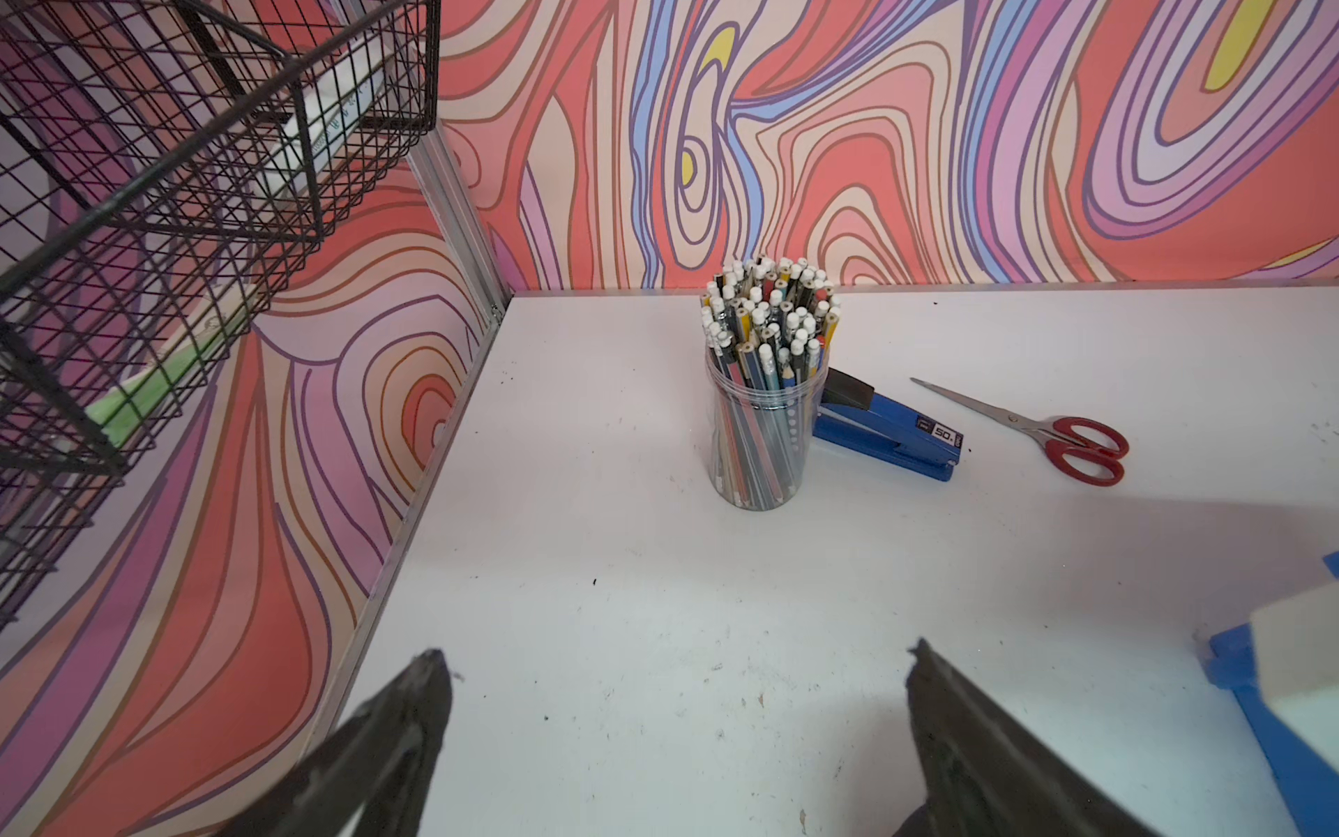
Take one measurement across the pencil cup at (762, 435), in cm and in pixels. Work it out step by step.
Real size ≈ 7.3 cm
Edges: (713, 432), (810, 438)
Apparent size = √((810 − 713)² + (438 − 432)²) = 97 px
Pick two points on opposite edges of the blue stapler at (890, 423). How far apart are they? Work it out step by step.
Real size ≈ 5.1 cm
Edges: (877, 458), (898, 403)
Apparent size = √((898 − 877)² + (458 − 403)²) = 59 px
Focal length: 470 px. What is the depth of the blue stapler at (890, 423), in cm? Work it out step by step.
Distance = focal length × real size ÷ apparent size = 470 × 5.1 ÷ 59 = 40.6 cm
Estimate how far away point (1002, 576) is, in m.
0.361
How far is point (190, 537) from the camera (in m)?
0.287
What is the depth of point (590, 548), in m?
0.401
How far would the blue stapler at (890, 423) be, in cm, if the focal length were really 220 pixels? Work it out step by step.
Distance = focal length × real size ÷ apparent size = 220 × 5.1 ÷ 59 = 19.0 cm
